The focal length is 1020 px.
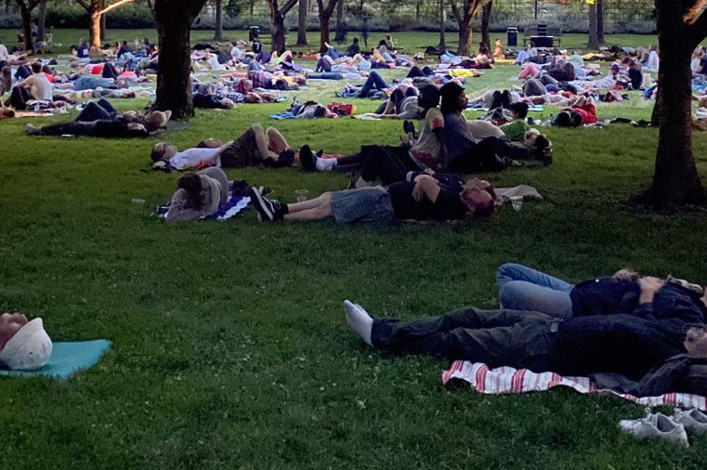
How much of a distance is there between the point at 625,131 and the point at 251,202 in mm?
9061

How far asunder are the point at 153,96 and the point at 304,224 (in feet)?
51.5

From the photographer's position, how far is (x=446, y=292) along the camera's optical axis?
26.9 ft

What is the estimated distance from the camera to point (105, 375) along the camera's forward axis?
630 cm

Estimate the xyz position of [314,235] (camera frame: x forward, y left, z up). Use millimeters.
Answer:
(10279, 390, -4)

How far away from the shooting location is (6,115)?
20.9 m

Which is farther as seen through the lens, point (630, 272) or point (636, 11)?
point (636, 11)

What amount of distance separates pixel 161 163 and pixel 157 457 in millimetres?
9433

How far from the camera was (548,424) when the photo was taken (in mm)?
5549

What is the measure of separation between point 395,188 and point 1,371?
5302 millimetres

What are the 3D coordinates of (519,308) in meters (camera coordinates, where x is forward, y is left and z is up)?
(7.04, -1.15, -0.51)

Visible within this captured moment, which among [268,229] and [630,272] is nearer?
[630,272]

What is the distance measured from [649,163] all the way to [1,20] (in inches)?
2213

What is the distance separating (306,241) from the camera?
9.99 m

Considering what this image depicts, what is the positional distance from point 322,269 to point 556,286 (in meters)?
2.39

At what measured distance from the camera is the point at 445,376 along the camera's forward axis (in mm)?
6155

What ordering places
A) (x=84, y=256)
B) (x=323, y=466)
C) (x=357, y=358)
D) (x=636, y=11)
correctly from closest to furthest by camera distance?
(x=323, y=466) < (x=357, y=358) < (x=84, y=256) < (x=636, y=11)

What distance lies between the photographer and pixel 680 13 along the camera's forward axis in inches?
444

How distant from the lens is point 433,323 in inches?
266

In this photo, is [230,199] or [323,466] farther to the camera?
[230,199]

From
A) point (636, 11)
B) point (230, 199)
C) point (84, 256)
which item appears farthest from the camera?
point (636, 11)

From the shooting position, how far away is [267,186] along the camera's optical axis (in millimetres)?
12927

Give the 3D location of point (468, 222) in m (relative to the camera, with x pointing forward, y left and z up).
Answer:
(10.74, -1.21, 0.13)
